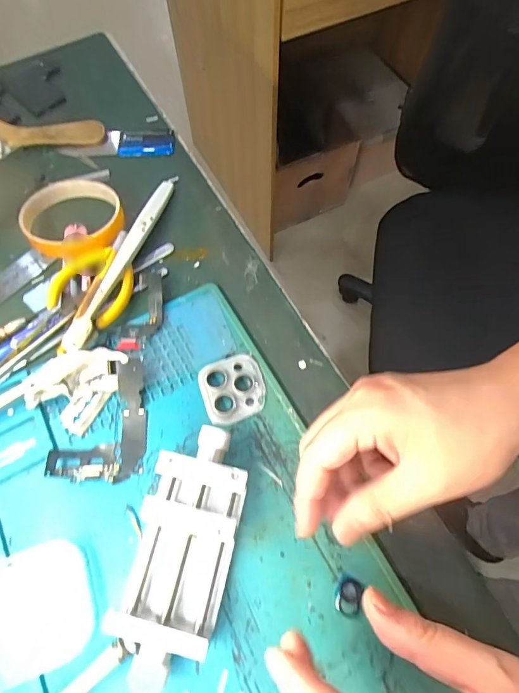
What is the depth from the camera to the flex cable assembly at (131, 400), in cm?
28.3
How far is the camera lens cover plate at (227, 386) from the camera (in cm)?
29.6
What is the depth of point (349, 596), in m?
0.24
